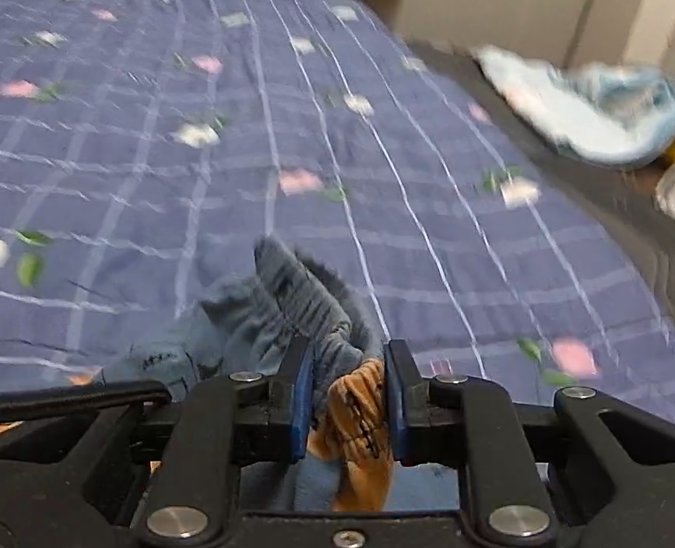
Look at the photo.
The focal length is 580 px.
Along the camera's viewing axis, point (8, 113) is 51.4 cm out.
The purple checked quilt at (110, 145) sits 51.5 cm from the camera.
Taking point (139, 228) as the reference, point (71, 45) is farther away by 29.8 cm.
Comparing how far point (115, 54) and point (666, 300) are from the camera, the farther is point (115, 54).
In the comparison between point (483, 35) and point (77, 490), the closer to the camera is point (77, 490).
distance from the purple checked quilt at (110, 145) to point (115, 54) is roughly 30.0 cm
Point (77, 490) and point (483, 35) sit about 214.3 cm from each other.
